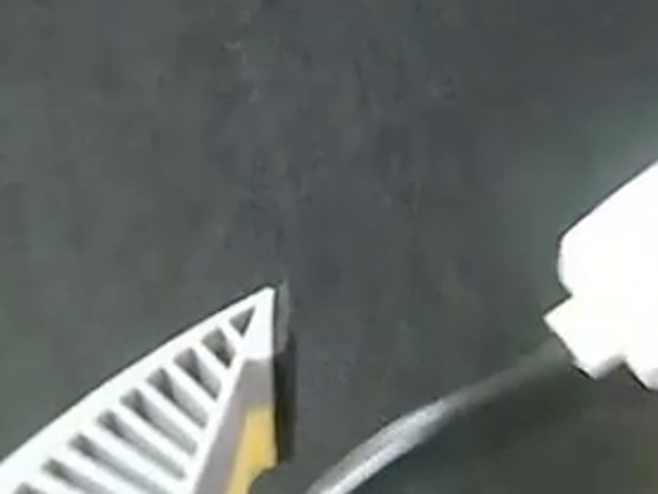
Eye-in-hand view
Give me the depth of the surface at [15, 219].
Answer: It's 22.8 cm away.
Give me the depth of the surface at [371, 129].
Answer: It's 22.0 cm away.
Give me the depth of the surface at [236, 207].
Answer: It's 22.0 cm away.
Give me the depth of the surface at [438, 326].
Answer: It's 20.5 cm away.
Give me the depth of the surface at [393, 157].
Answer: It's 21.7 cm away.
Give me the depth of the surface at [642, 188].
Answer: It's 19.0 cm away.
